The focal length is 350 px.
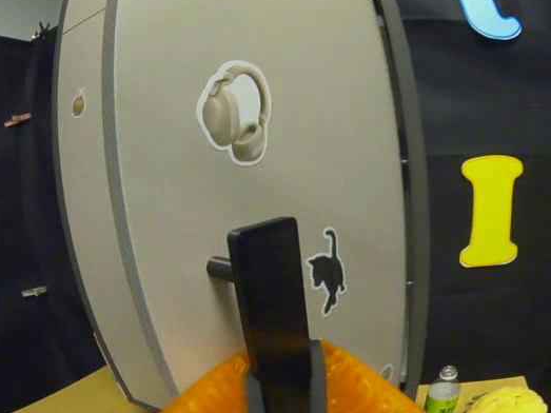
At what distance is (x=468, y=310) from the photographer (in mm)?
782

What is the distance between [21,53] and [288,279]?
149.0 centimetres

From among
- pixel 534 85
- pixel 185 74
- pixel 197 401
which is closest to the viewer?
pixel 197 401

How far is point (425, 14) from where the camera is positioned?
0.70 metres

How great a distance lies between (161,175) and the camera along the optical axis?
0.425 ft

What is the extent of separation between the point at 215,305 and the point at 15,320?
1200 millimetres

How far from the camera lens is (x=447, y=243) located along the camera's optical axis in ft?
2.54

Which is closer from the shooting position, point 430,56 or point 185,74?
point 185,74

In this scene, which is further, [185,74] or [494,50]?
[494,50]

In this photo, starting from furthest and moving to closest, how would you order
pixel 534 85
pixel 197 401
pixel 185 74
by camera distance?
pixel 534 85
pixel 185 74
pixel 197 401

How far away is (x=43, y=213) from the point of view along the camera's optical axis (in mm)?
1000

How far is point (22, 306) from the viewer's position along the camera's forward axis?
903 millimetres

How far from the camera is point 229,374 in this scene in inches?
4.38

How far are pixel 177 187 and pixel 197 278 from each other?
4.4cm

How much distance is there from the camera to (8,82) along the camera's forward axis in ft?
2.96

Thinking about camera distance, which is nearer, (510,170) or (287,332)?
(287,332)

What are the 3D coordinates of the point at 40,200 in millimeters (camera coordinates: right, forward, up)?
(-839, 996, 15)

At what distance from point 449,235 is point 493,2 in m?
0.76

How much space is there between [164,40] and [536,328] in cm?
113.3

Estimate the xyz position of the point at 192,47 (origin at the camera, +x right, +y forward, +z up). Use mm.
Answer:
(-38, 132, 80)

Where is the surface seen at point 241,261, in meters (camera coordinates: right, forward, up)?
(-0.010, 0.100, -0.019)

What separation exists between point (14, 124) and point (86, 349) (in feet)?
3.28

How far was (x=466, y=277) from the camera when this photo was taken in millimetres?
771
